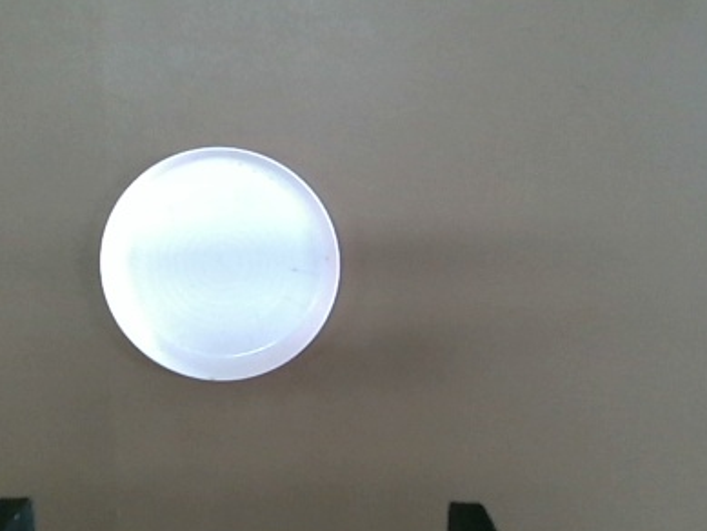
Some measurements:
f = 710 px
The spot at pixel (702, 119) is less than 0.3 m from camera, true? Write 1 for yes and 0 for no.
0
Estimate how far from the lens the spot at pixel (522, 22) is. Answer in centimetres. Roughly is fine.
Close to 55 cm.
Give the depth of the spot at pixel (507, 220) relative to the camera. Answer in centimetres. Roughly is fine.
Approximately 58 cm.
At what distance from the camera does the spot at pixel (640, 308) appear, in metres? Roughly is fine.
Roughly 0.60 m from the viewpoint.
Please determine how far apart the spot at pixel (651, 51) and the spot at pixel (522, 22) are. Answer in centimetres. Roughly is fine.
11 cm
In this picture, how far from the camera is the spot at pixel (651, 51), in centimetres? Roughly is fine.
That's 56 cm.
